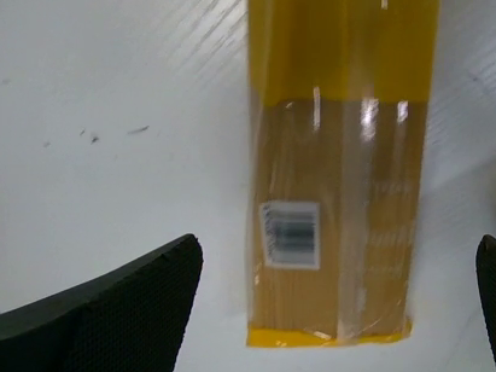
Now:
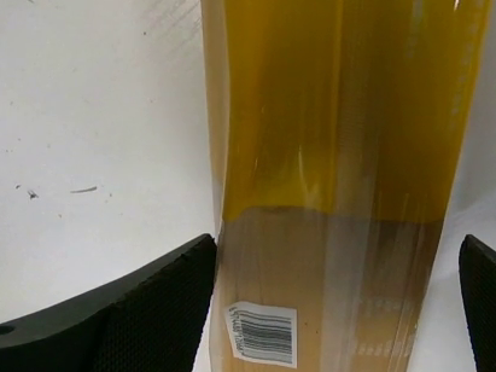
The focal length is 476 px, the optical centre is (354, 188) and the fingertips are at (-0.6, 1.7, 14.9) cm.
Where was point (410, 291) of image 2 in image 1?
[408, 173]
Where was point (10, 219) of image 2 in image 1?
[73, 163]
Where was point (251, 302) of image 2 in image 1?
[281, 199]
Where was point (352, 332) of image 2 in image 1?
[365, 222]
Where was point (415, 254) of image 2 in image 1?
[408, 133]
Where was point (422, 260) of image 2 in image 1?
[414, 139]
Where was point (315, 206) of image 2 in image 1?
[331, 96]
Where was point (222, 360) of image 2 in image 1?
[255, 274]
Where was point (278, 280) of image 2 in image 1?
[304, 170]
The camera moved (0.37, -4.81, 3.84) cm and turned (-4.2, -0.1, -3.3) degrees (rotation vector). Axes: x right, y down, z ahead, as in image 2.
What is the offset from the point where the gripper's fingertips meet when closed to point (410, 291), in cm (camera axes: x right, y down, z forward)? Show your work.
Match in image 1: (408, 173)
Lens distortion: small
Corrected for the turn = (408, 173) rotated by (4.2, 0.1, 3.3) degrees = (411, 141)
Disparity in y = 141 - 291 = -150 px
Pixels from centre = 141 - 188 = -47 px
Depth = (focal length · move down - pixels from centre · move ahead) / disparity = (476 · (-4.81) - (-47) · 3.84) / (-150) = (-2289.56 - (-180.48)) / (-150) = -2109.08 / (-150) = 14.1 cm
Right of the camera = (x - centre x) · depth / focal length = (410 - 354) · 14.1 / 476 = 1.7 cm
Down from the camera = (y - centre y) · depth / focal length = (291 - 188) · 14.1 / 476 = 3.1 cm
From the fingertips = (right, down, depth) - fingertips = (1.7, 3.1, 14.1) - (-0.6, 1.7, 14.9) = (2.3, 1.4, -0.8) cm
Would closing now pinch that exact spot? maybe
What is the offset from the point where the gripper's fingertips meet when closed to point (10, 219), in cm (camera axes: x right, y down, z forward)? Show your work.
Match in image 1: (73, 163)
Lens distortion: small
Corrected for the turn = (73, 163) rotated by (4.2, 0.1, 3.3) degrees = (75, 112)
Disparity in y = 112 - 219 = -107 px
Pixels from centre = 112 - 188 = -76 px
Depth = (focal length · move down - pixels from centre · move ahead) / disparity = (476 · (-4.81) - (-76) · 3.84) / (-107) = (-2289.56 - (-291.84)) / (-107) = -1997.72 / (-107) = 18.7 cm
Right of the camera ≈ -13.7 cm
Down from the camera ≈ 1.2 cm
From the fingertips = (right, down, depth) - fingertips = (-13.7, 1.2, 18.7) - (-0.6, 1.7, 14.9) = (-13.1, -0.5, 3.8) cm
Would closing now pinch that exact spot? no
